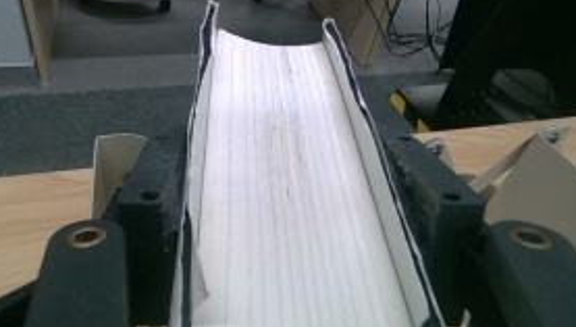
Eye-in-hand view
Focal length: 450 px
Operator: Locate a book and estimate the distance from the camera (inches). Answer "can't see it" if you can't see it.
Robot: x=279, y=146, 4 in
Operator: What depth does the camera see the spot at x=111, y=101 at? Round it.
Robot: 55 in.
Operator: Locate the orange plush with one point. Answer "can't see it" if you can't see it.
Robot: can't see it
